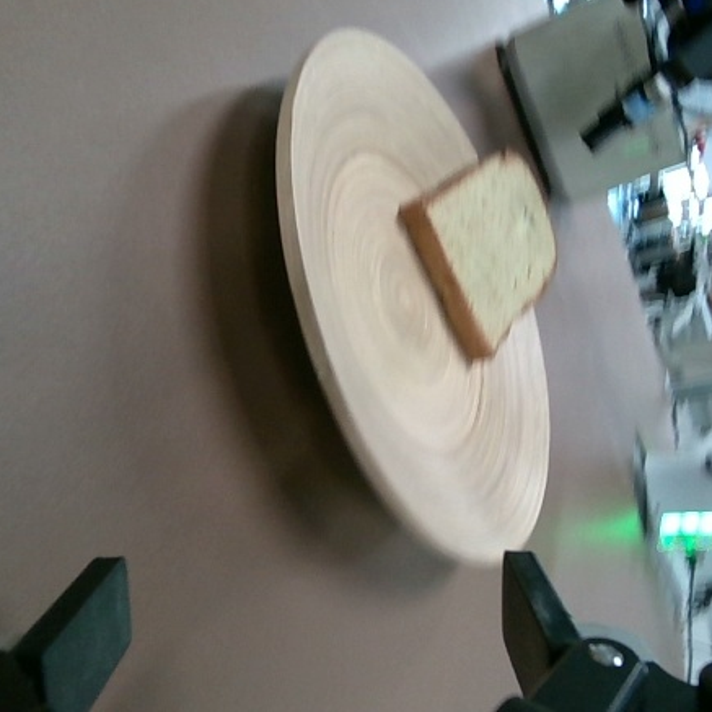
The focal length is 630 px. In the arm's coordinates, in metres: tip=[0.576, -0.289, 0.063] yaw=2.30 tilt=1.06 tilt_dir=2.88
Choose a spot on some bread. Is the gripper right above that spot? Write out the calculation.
Bread: at (478, 230)
Going straight down, the gripper lands at: (147, 576)
Gap right in the image ≈ 0.211 m
Gap up in the image ≈ 0.223 m
Image right, in the arm's axes = (cos(yaw), sin(yaw)) = (cos(2.30), sin(2.30)) = (-0.666, 0.746)
Image up, in the arm's axes = (-sin(yaw), cos(yaw)) = (-0.746, -0.666)
Move = gap right * image right + gap up * image up = 0.211 * (-0.666, 0.746) + 0.223 * (-0.746, -0.666) = (-0.307, 0.009) m
New position = tip + move = (0.576, -0.289) + (-0.307, 0.009) = (0.269, -0.280) m
Distance to move = sqrt((-0.307)^2 + 0.009^2) = 0.307 m
Lined up (within 0.02 m)? 0.307 >= 0.02, so no
